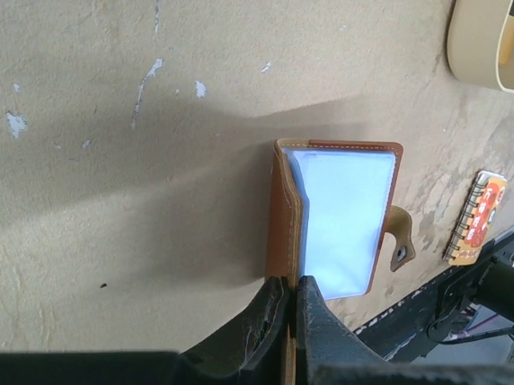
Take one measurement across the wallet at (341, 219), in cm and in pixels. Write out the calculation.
Actual size: about 9.6 cm
Endpoints: (339, 297), (344, 140)
Size in pixels = sqrt((344 - 339)^2 + (297 - 140)^2) = 157 px
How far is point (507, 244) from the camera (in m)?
0.539
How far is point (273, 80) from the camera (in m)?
0.197
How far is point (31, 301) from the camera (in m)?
0.161
